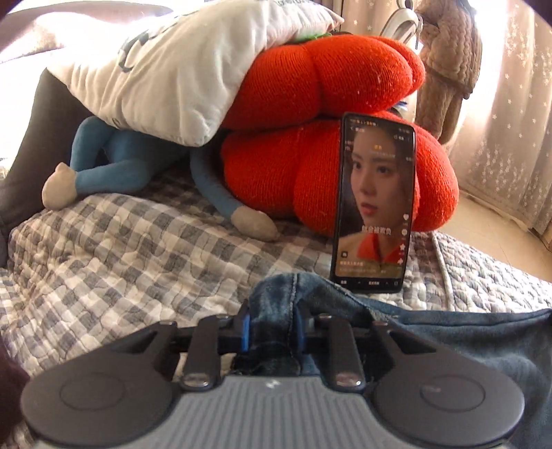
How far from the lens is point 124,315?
18.6 cm

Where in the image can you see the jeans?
(449, 331)

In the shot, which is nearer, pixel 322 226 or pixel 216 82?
pixel 216 82

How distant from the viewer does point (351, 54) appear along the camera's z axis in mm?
208

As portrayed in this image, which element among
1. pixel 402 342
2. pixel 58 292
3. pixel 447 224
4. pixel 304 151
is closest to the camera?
pixel 402 342

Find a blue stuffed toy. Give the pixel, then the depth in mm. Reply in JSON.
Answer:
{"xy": [114, 165], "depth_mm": 273}

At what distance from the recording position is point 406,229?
0.22 metres

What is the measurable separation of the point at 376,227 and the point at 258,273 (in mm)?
113

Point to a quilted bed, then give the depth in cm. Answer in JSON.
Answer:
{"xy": [120, 248], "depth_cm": 22.9}

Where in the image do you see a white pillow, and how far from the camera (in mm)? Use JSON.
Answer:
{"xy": [165, 76], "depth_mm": 205}

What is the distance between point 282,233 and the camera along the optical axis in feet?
0.96

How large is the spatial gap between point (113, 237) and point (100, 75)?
0.23 meters

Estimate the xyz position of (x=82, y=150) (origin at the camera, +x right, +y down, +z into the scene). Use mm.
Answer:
(-257, -127, 265)

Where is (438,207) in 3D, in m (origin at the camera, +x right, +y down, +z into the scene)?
(0.192, -0.041, 0.250)

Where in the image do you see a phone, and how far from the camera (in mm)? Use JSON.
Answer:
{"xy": [374, 203], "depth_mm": 215}

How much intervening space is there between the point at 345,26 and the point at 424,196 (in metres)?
1.74

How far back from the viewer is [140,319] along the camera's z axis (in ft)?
0.61

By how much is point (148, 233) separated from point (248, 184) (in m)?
0.12

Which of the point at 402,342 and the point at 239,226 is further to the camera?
the point at 239,226

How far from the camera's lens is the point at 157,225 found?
0.773 feet

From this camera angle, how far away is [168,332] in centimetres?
8.7

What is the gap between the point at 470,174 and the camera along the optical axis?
4.775 feet
